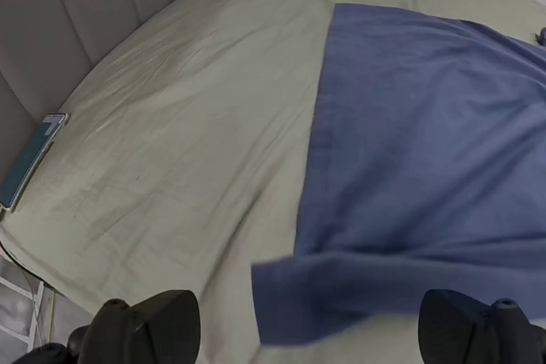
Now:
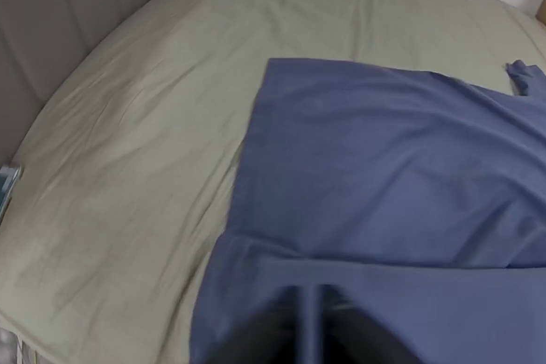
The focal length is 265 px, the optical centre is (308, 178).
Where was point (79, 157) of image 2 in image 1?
[134, 101]
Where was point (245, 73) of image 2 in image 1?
[305, 36]
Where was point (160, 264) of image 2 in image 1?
[221, 189]
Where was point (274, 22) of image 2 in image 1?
[327, 0]
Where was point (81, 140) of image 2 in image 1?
[136, 88]
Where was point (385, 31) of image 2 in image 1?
[430, 13]
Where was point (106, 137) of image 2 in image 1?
[164, 85]
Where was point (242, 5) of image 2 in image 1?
out of view
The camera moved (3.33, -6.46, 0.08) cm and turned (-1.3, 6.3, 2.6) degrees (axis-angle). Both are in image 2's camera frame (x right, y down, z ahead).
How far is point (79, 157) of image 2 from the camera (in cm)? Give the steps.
Match in image 1: (134, 101)
Lens distortion: too large to triangulate
Depth by eye ≈ 24.8 cm
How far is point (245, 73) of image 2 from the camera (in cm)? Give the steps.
Match in image 1: (305, 36)
Lens distortion: too large to triangulate
Depth by eye ≈ 32.9 cm
